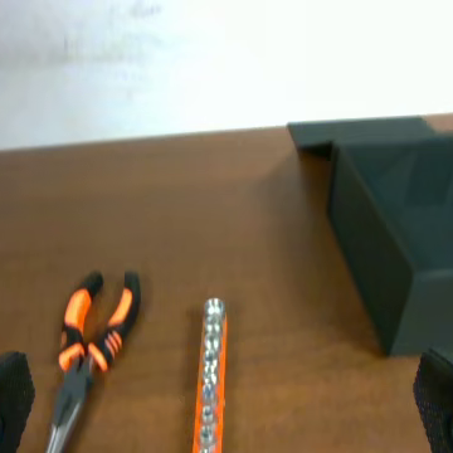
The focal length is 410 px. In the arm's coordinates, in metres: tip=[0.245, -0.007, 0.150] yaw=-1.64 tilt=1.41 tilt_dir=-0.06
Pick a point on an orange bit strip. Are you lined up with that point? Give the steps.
Orange bit strip: at (209, 376)
Going straight down, the gripper lands: below the picture
Offset right in the picture ≈ -0.017 m
Offset up in the picture ≈ 0.099 m
Picture right, in the arm's axes = (cos(yaw), sin(yaw)) = (cos(-1.64), sin(-1.64)) = (-0.069, -0.998)
Picture up, in the arm's axes = (-sin(yaw), cos(yaw)) = (0.998, -0.069)
Move = offset right * picture right + offset up * picture up = -0.017 * (-0.069, -0.998) + 0.099 * (0.998, -0.069) = (0.100, 0.010) m
Goal = tip + move = (0.245, -0.007) + (0.100, 0.010) = (0.345, 0.003) m
Distance to move = sqrt(0.100^2 + 0.010^2) = 0.100 m
Lined up (within 0.02 m)? 0.100 >= 0.02, so no
